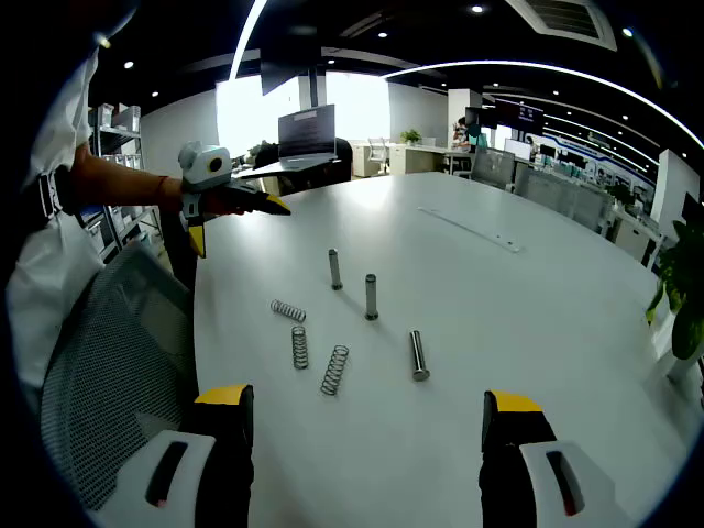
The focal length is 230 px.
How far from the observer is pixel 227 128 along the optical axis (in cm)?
280.7

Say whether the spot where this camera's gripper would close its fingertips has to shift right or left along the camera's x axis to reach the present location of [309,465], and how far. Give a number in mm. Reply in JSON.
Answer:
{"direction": "left", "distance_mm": 47}

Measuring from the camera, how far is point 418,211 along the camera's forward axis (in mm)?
595

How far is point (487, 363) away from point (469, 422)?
0.244ft

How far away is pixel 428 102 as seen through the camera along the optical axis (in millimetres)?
4415

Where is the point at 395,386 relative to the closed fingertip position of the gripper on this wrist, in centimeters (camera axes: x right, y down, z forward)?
(2.7, 3.8, 8.0)

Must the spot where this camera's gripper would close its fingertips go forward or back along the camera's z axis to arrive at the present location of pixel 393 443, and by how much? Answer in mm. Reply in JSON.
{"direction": "forward", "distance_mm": 34}

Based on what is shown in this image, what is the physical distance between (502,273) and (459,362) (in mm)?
213

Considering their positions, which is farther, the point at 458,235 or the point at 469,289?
the point at 458,235

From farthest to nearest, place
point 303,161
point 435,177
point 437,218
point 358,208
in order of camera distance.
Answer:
point 435,177 → point 303,161 → point 358,208 → point 437,218

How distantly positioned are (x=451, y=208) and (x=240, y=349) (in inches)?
24.70

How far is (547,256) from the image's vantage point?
15.65 inches

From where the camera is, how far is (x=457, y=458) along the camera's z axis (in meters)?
0.14

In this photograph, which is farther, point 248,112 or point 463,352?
point 248,112

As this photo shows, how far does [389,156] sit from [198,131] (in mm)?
3451

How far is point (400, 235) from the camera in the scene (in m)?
0.47

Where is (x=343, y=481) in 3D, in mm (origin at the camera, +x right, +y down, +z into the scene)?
(-15, 156, 133)

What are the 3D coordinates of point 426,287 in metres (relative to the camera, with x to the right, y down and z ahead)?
(0.091, 0.008, 0.327)

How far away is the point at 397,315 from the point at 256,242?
36.1 centimetres

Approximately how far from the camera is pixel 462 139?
341.0 centimetres

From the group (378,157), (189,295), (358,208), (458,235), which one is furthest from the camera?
(378,157)

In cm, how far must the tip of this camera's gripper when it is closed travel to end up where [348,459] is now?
8.6

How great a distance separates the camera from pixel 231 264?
0.41 metres

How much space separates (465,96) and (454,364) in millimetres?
6152

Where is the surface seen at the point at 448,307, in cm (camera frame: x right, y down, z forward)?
(11.2, 3.4, 29.2)

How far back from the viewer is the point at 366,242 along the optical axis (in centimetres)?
44.7

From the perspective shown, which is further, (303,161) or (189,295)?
(303,161)
